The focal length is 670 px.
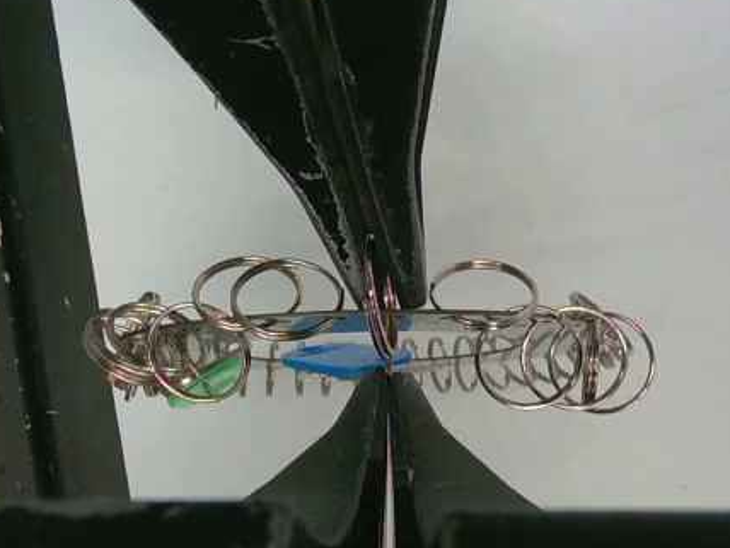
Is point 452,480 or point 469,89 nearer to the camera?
point 452,480

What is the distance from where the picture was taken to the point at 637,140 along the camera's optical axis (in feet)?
1.466

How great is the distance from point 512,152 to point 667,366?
0.559ft

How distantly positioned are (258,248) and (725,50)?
14.35 inches

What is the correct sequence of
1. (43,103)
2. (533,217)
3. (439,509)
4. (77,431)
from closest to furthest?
(439,509), (77,431), (43,103), (533,217)

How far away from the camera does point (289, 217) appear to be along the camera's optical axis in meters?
0.390

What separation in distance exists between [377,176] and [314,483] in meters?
0.057

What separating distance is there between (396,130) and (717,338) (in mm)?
398

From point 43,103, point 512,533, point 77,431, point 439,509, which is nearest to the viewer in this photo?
point 512,533

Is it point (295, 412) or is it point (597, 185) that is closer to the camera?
point (295, 412)

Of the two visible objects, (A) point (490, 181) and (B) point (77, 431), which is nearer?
(B) point (77, 431)

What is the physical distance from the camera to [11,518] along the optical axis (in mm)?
35

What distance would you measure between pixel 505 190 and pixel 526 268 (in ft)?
0.168

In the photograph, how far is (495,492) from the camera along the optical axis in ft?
0.268

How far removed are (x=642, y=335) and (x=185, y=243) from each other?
0.285 m

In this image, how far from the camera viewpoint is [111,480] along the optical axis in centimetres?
35.0

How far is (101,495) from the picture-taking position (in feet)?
1.140

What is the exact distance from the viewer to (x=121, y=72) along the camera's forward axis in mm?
389

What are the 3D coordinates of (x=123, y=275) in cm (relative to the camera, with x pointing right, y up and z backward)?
(-13.0, -0.1, -36.7)

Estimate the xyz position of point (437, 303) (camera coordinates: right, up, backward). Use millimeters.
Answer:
(43, -17, -395)

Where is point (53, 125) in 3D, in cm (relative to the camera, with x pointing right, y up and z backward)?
(-17.3, 8.2, -38.2)

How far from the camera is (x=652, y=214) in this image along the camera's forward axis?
0.439 meters

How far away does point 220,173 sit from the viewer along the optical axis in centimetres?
38.8
